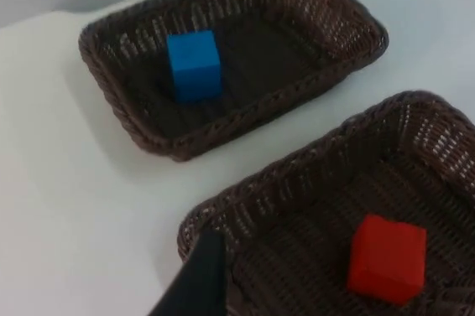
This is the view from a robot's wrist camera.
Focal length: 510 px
Which one's nearer, the red cube at (x=385, y=257) or the white table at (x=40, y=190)? Answer: The red cube.
How much is the width of the blue cube at (x=193, y=64) in mm? Answer: Approximately 50 mm.
The blue cube at (x=193, y=64) — depth in mm? Answer: Approximately 517 mm.
Need the blue cube at (x=193, y=64)'s length. Use mm. Answer: Approximately 73 mm.
